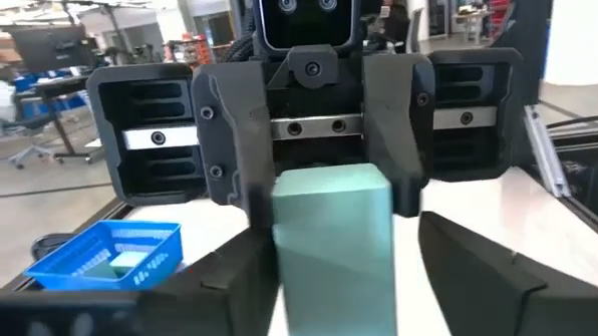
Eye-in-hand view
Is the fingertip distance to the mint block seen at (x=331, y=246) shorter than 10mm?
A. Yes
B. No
B. No
